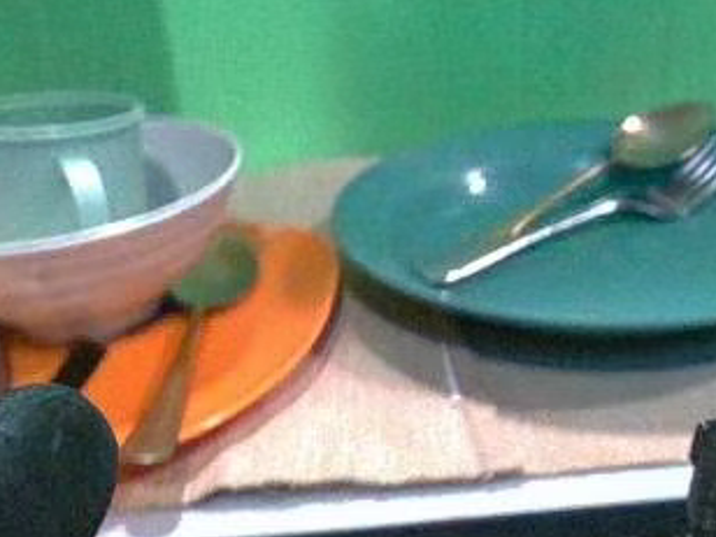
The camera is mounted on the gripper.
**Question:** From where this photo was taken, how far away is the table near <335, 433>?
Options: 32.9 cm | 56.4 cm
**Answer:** 32.9 cm

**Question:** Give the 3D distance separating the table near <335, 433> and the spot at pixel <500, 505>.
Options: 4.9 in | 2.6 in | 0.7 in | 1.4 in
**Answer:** 2.6 in

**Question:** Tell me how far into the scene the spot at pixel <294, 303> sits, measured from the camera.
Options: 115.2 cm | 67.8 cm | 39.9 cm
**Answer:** 39.9 cm

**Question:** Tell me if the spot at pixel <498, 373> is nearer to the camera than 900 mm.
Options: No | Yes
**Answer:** Yes

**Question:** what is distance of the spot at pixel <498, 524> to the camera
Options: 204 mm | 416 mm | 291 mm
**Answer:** 291 mm

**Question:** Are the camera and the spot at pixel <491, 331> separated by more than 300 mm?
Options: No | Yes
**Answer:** Yes

